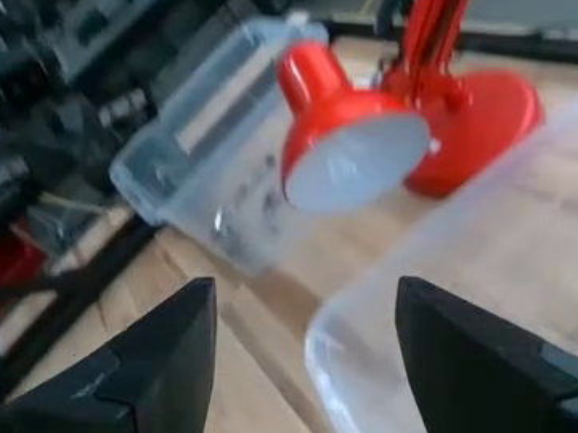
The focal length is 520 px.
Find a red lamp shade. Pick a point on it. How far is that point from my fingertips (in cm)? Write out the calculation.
Where the fingertips would meet: pixel (314, 297), depth ≈ 10.9 cm
Red lamp shade: pixel (357, 145), depth ≈ 38.7 cm
Ahead = object depth − fingertip depth = 38.7 − 10.9 = 27.8 cm
Right of the fingertips ≈ 5.8 cm
Down from the fingertips ≈ -6.6 cm
Distance = √(ahead² + right² + down²) = √(27.8² + 5.8² + (-6.6)²) = 29.2 cm
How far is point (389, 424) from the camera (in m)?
0.39
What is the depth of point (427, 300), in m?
0.09
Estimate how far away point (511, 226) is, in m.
0.43
